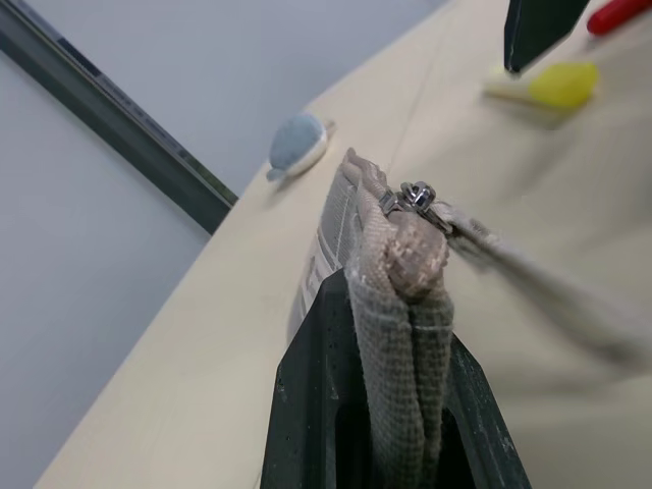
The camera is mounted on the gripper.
What's the depth to the spot at (436, 240)?
6.4 centimetres.
The spot at (605, 90) is how far from the camera?
23.4 centimetres.
Would the spot at (352, 358) be farther from the viewpoint than the spot at (519, 47)? Reply YES or NO.
NO.
how far the spot at (352, 358) from the spot at (519, 47)
13.4 centimetres.
please estimate depth for the spot at (43, 103)
80.2 centimetres.
please estimate depth for the spot at (418, 343)
5.8 centimetres.
